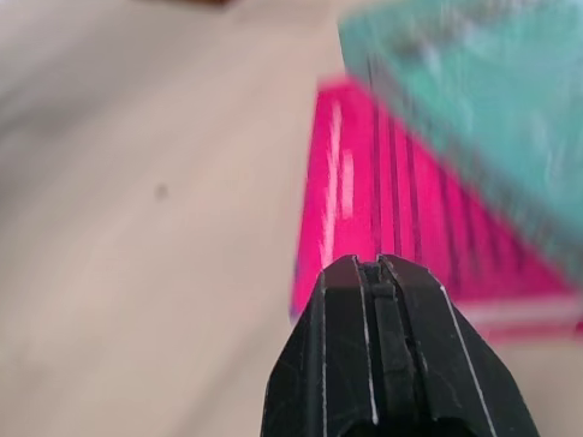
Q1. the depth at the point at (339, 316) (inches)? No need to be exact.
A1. Around 3 in.

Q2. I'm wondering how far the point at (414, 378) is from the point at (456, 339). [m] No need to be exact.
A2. Around 0.01 m.

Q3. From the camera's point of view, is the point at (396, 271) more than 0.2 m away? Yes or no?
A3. No.

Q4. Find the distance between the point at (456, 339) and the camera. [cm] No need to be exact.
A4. Around 6 cm.

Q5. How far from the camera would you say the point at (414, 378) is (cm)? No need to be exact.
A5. Around 6 cm.

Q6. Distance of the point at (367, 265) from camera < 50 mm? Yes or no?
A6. No.

